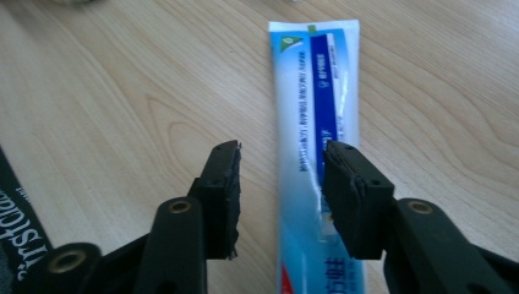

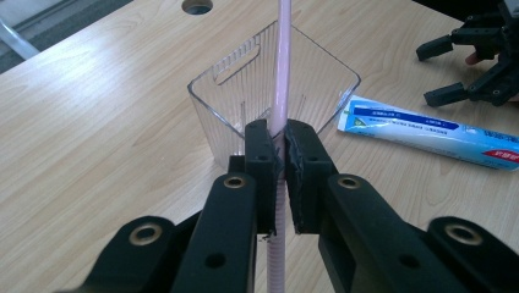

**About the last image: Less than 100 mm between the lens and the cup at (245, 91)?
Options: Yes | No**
No

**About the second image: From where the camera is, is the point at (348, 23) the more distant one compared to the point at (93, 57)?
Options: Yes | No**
Yes

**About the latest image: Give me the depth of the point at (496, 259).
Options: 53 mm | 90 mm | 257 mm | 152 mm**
53 mm

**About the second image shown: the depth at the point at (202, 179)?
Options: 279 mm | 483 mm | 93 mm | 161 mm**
279 mm

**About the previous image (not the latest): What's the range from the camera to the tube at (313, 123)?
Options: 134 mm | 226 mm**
134 mm

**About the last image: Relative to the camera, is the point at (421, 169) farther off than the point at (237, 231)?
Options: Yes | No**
Yes

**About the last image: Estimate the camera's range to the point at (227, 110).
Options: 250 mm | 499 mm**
250 mm

